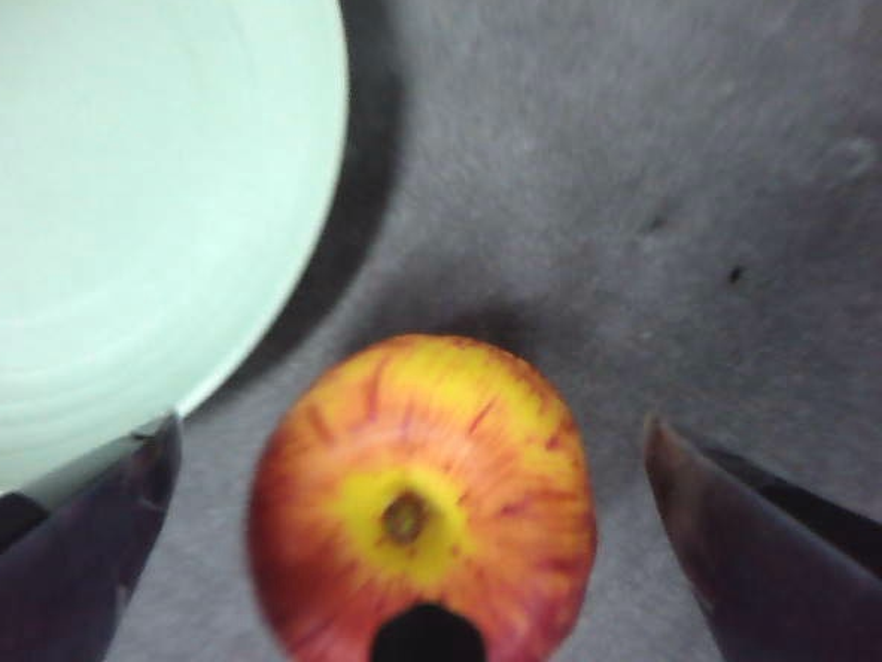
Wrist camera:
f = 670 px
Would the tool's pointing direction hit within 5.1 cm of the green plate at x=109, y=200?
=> No
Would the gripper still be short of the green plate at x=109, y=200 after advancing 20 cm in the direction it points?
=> No
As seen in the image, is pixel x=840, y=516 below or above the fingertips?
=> Below
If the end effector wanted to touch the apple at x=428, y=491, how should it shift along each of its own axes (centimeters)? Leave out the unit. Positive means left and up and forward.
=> -0.2, -0.2, -1.6
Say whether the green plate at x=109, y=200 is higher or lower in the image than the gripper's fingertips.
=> Higher
